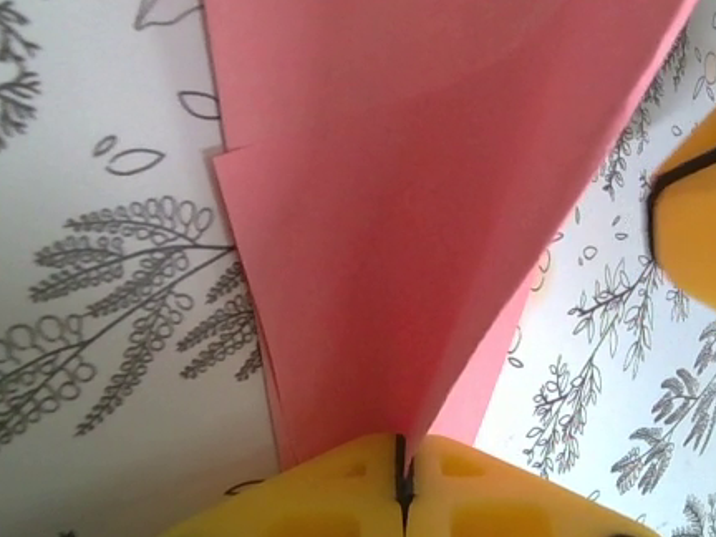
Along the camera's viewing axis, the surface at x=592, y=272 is 13.6 centimetres out.
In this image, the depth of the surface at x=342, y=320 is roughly 8.9 centimetres.
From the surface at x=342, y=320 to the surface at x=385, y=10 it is 4.2 centimetres.
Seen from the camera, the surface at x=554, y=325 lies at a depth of 12.8 centimetres.
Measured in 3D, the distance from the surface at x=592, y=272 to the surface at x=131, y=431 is 9.9 centimetres.
